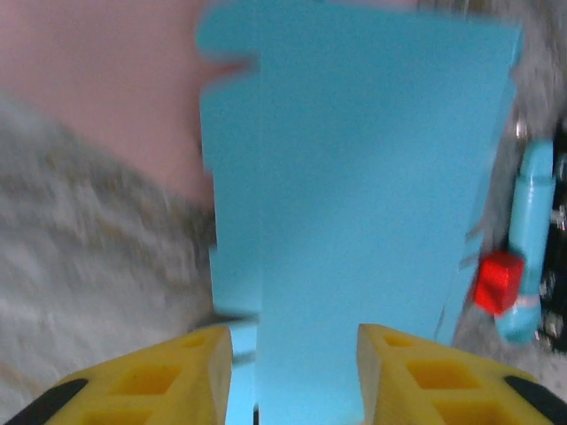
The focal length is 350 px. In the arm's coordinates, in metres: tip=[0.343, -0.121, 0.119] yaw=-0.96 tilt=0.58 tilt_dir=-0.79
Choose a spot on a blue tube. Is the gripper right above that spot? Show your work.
Blue tube: at (516, 325)
Spot straight below the gripper: (179, 221)
Offset right in the picture: about 0.340 m
Offset up in the picture: about -0.187 m
Picture right, in the arm's axes = (cos(yaw), sin(yaw)) = (cos(-0.96), sin(-0.96)) = (0.574, -0.819)
Picture up, in the arm's axes = (-sin(yaw), cos(yaw)) = (0.819, 0.574)
Move = offset right * picture right + offset up * picture up = 0.340 * (0.574, -0.819) + (-0.187) * (0.819, 0.574) = (0.042, -0.386) m
New position = tip + move = (0.343, -0.121) + (0.042, -0.386) = (0.385, -0.507) m
Distance to move = sqrt(0.042^2 + (-0.386)^2) = 0.388 m
Lined up (within 0.02 m)? 0.388 >= 0.02, so no
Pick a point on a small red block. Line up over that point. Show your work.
Small red block: at (500, 269)
Spot straight below the gripper: (179, 221)
Offset right in the picture: about 0.302 m
Offset up in the picture: about -0.110 m
Picture right, in the arm's axes = (cos(yaw), sin(yaw)) = (cos(-0.96), sin(-0.96)) = (0.574, -0.819)
Picture up, in the arm's axes = (-sin(yaw), cos(yaw)) = (0.819, 0.574)
Move = offset right * picture right + offset up * picture up = 0.302 * (0.574, -0.819) + (-0.110) * (0.819, 0.574) = (0.083, -0.310) m
New position = tip + move = (0.343, -0.121) + (0.083, -0.310) = (0.426, -0.431) m
Distance to move = sqrt(0.083^2 + (-0.310)^2) = 0.321 m
Lined up before the move (within 0.02 m)? 0.321 >= 0.02, so no
